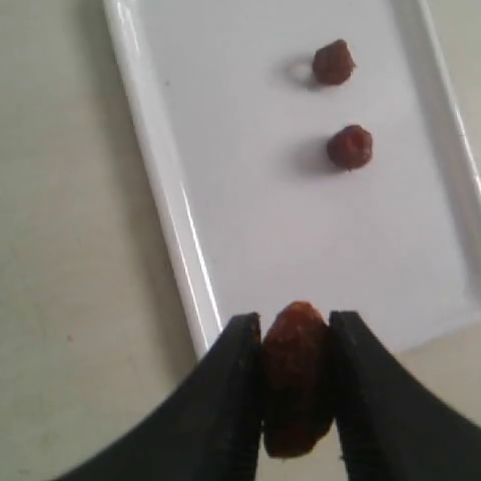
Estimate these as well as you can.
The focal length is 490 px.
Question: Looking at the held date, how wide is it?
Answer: About 1.4 centimeters

